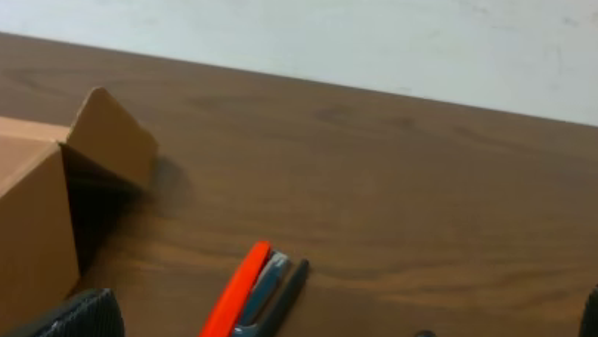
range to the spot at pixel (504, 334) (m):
0.306
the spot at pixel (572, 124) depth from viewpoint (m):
0.600
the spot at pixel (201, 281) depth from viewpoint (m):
0.324
